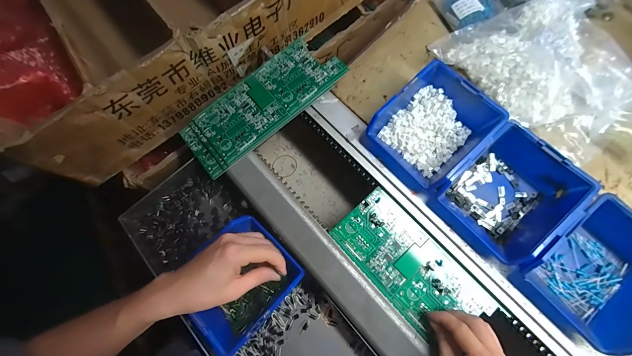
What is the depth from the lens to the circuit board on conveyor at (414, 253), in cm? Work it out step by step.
Opposite edges: (370, 193), (490, 314)
Physical size parallel to the image plane: about 21.6 cm
Size in pixels = sqrt((490 - 370)^2 + (314 - 193)^2) = 170 px
Focal length: about 280 px
Depth = focal length * physical size / size in pixels = 280 * 21.6 / 170 = 35.6 cm
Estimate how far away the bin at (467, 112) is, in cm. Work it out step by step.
Opposite edges: (389, 170), (473, 85)
Physical size parallel to the image plane: about 15.6 cm
Size in pixels = sqrt((473 - 389)^2 + (170 - 85)^2) = 120 px
Depth = focal length * physical size / size in pixels = 280 * 15.6 / 120 = 36.4 cm
